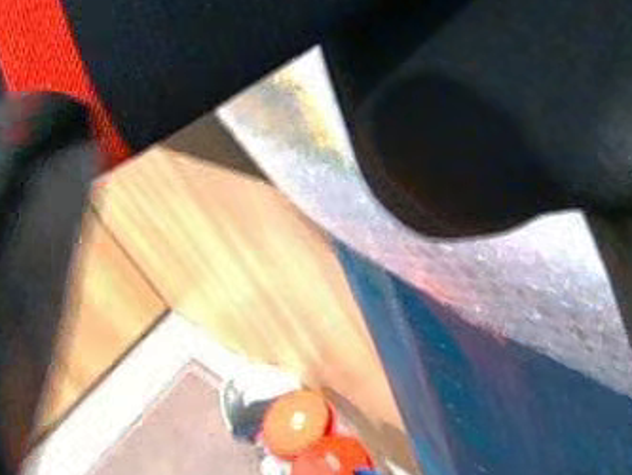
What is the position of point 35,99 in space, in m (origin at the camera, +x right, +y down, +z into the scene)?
(-0.032, -0.016, 0.083)

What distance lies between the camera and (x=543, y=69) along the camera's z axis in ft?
0.292

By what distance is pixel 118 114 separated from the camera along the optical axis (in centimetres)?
10.0

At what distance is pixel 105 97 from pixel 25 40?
1.3 cm

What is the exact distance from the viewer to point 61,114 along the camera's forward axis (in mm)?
82

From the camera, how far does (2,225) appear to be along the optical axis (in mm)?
65

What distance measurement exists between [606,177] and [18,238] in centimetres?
6.2

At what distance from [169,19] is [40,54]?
0.019m

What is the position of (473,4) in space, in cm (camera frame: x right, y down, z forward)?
(1.9, -2.8, 9.3)

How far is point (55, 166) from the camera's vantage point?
0.078m

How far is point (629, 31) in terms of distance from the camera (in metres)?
0.082

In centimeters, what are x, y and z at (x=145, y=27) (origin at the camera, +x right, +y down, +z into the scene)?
(-2.2, -2.6, 9.2)

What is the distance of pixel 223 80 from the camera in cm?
9.9

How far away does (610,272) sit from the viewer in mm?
95

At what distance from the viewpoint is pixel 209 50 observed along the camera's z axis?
0.309ft
